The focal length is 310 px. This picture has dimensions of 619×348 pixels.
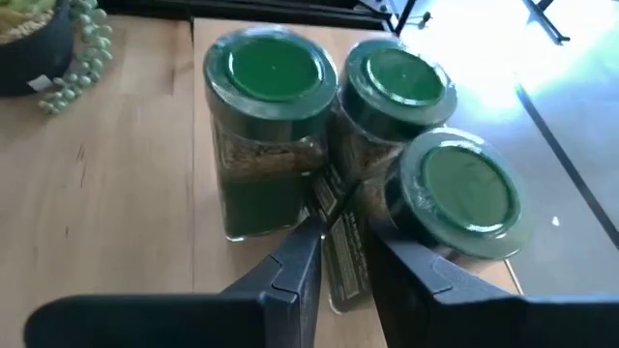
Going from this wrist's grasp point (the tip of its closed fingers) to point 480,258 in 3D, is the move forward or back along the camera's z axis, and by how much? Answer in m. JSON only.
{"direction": "back", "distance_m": 0.020}

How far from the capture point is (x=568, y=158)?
1.567 metres

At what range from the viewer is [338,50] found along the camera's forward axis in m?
0.285

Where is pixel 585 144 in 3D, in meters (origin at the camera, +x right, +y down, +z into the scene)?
(1.435, -0.157, 1.645)

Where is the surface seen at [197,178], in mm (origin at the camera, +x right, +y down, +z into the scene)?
(-73, 3, 195)

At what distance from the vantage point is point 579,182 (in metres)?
1.499

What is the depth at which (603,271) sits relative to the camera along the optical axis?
50.46 inches

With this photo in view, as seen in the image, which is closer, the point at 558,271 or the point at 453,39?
the point at 558,271

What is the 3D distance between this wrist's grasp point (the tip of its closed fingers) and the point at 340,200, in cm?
2.9

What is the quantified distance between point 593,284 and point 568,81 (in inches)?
51.48

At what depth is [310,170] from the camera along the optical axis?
130mm

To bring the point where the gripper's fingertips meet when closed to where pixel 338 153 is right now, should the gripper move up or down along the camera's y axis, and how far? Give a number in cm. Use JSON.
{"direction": "up", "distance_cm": 2.7}

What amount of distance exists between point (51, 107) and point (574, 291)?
1634 millimetres

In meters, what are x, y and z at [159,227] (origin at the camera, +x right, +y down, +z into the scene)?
(-0.108, 0.037, 0.215)

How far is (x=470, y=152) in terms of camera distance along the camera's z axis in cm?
10.5

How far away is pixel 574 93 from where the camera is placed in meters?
1.872

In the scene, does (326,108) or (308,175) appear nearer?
(326,108)

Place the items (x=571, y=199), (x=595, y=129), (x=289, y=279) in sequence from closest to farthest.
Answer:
(x=289, y=279) < (x=571, y=199) < (x=595, y=129)

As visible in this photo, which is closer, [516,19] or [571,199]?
[571,199]

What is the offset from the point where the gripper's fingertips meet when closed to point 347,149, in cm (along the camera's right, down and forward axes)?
(0.2, -2.8, 1.5)

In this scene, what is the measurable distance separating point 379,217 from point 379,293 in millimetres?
25

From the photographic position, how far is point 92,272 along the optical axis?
0.193 metres

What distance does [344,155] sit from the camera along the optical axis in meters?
0.127

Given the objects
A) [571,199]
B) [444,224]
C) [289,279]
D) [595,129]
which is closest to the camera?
[289,279]

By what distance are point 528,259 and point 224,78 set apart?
4.878ft

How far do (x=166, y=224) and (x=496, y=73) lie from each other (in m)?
2.071

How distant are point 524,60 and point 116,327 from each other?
2456 mm
